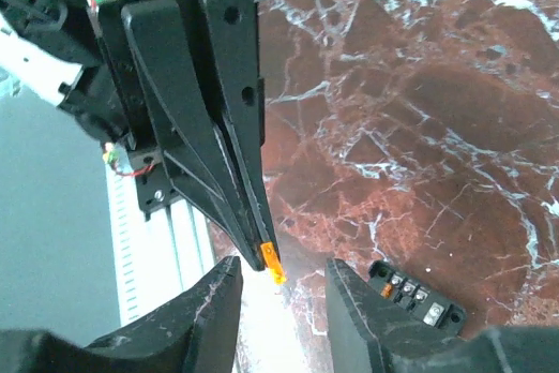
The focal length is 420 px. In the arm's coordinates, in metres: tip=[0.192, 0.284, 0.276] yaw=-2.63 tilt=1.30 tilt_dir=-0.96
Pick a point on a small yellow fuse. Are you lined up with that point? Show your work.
Small yellow fuse: at (272, 259)
Spot straight below the gripper: (374, 341)
Offset right in the image ≈ -0.015 m
Offset up in the image ≈ 0.015 m
Image right, in the arm's axes = (cos(yaw), sin(yaw)) = (cos(-2.63), sin(-2.63)) = (-0.872, -0.490)
Image up, in the arm's axes = (-sin(yaw), cos(yaw)) = (0.490, -0.872)
Move = offset right × image right + offset up × image up = -0.015 × (-0.872, -0.490) + 0.015 × (0.490, -0.872) = (0.020, -0.006) m
Goal = tip + move = (0.192, 0.284) + (0.020, -0.006) = (0.212, 0.278) m
Distance to move = √(0.020² + (-0.006)²) = 0.021 m
Lined up (within 0.02 m)? 0.021 ≥ 0.02, so no
